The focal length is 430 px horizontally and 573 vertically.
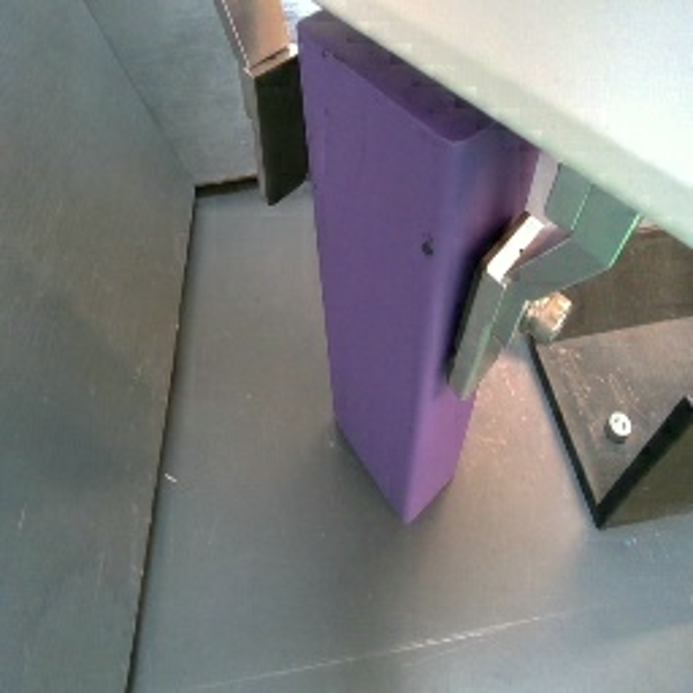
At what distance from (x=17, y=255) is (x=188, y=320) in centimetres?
9.2

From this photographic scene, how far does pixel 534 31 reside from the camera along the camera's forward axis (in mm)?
64

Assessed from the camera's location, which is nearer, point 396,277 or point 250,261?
point 396,277

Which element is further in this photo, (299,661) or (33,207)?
(33,207)

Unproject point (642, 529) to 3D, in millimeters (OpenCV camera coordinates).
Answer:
(139, 61, 191)

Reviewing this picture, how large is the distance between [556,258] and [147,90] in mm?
316

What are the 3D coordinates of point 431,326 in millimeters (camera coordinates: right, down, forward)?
(27, -5, 123)

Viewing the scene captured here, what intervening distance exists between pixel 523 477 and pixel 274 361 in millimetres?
141

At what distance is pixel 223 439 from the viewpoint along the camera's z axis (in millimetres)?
227

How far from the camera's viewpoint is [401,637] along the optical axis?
6.98 inches

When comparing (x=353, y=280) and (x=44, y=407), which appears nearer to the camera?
(x=353, y=280)

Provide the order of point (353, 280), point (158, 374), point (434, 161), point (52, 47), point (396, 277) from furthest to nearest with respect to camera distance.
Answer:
point (52, 47) → point (158, 374) → point (353, 280) → point (396, 277) → point (434, 161)

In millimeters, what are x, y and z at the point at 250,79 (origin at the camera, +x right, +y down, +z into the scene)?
(-29, -66, 138)

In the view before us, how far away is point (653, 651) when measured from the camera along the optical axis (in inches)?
6.66

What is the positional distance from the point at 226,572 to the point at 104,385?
0.091 metres

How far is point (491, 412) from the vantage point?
8.81 inches

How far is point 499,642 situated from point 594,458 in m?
0.081

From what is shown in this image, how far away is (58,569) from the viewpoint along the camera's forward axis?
0.165 metres

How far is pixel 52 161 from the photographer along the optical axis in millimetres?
233

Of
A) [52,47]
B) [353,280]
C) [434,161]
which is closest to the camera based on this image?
[434,161]

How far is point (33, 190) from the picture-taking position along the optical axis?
0.218 m

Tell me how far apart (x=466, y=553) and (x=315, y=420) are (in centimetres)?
9.0

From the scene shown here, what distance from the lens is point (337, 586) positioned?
0.189 m
